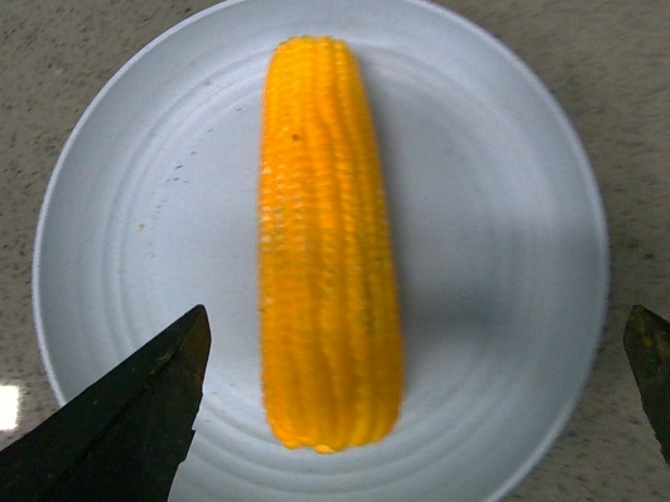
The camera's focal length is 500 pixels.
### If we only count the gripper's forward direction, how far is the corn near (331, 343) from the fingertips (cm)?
Approximately 4.3 cm

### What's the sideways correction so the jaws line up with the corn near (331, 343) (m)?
0.019 m left

